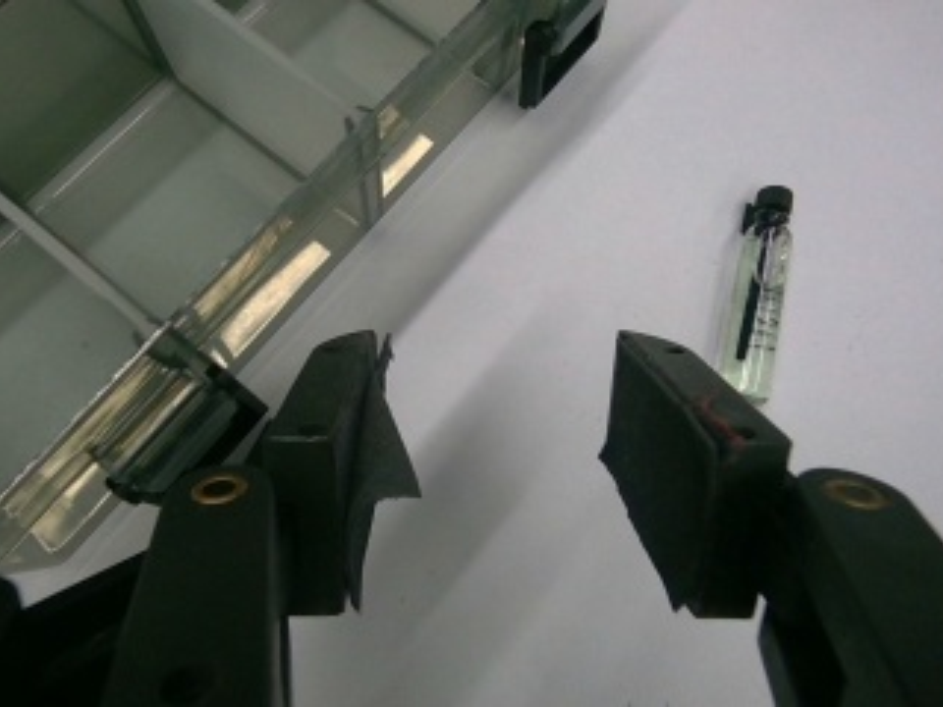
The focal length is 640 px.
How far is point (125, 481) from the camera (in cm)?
10.2
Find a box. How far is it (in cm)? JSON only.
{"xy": [75, 222], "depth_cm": 14.3}
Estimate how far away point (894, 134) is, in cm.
16.3
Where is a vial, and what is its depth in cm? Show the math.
Location: (758, 296)
Edge pixels: (731, 289), (783, 297)
Apparent span = √((783 - 731)² + (297 - 289)²) = 53 px
Actual span ≈ 1.2 cm
Distance = focal length · actual span / apparent span = 640 · 1.2 / 53 = 14.5 cm
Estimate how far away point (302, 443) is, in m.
0.07
